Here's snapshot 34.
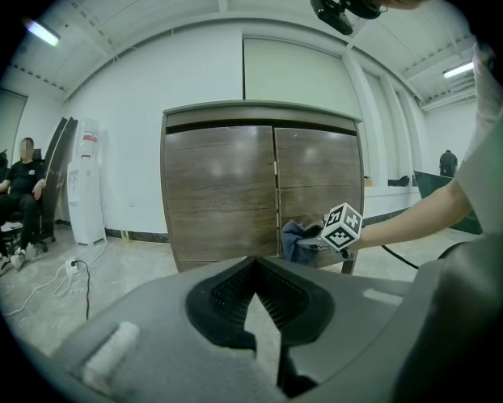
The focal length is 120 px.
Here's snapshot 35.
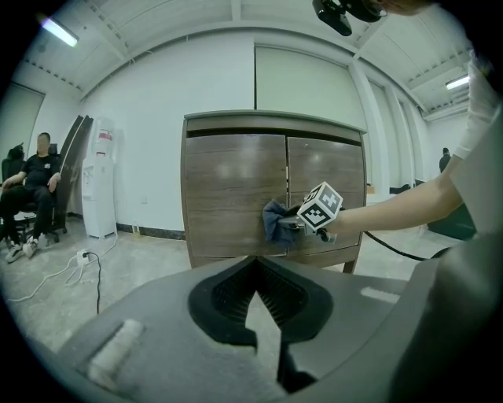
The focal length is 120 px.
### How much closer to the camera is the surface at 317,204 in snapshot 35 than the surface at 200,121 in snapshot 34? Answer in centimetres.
10.0 centimetres

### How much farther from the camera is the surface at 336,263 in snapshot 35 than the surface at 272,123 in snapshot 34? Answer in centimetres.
6.4 centimetres

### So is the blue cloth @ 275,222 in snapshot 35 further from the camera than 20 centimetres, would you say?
yes

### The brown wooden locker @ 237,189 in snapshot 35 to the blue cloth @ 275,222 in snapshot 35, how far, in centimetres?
16.5 centimetres

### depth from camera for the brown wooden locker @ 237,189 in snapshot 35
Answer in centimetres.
38.6 centimetres

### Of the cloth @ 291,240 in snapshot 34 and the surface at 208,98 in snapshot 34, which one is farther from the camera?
the surface at 208,98 in snapshot 34

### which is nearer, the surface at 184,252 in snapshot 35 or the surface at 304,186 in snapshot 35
the surface at 304,186 in snapshot 35

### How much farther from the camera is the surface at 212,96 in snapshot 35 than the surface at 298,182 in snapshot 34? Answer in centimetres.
48.4 centimetres

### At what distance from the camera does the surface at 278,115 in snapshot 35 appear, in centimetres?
36.7 centimetres

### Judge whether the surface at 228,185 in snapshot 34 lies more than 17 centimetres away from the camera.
yes

